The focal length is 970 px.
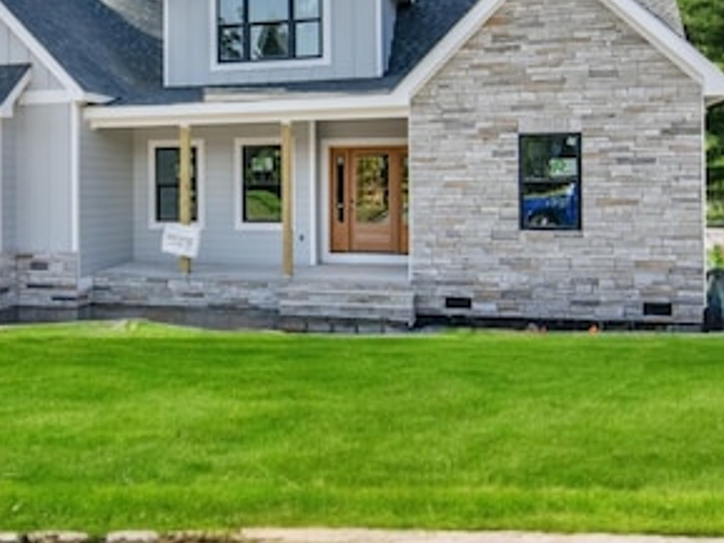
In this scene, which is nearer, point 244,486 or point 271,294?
point 244,486

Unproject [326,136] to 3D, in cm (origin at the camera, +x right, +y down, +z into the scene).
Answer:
(-61, -233, 1667)

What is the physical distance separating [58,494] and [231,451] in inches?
53.7

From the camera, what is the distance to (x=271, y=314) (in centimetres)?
1529

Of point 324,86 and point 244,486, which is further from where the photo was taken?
point 324,86

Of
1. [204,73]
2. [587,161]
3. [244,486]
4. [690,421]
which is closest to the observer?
[244,486]

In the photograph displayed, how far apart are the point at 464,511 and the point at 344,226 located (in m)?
11.1

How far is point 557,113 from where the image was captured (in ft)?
46.7

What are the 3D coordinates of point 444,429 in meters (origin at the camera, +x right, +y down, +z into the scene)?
(0.60, 1.18, 7.73)

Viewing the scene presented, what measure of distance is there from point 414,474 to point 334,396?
82.4 inches

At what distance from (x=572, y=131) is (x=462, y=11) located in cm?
436

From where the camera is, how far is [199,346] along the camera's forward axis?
11511 mm

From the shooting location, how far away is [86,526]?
18.4ft

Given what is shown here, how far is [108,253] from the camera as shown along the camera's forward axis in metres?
16.8

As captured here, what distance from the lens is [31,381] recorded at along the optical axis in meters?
9.31

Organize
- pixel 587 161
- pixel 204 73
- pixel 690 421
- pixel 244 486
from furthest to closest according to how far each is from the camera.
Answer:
pixel 204 73 > pixel 587 161 > pixel 690 421 > pixel 244 486

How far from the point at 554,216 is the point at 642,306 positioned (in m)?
1.69

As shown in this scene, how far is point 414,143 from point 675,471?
853 cm

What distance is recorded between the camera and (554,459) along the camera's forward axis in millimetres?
7066

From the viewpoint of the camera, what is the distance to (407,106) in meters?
14.7

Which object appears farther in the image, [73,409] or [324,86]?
[324,86]

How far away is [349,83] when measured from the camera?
53.2 ft

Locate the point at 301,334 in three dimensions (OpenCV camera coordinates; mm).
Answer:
(-863, 865, 13807)
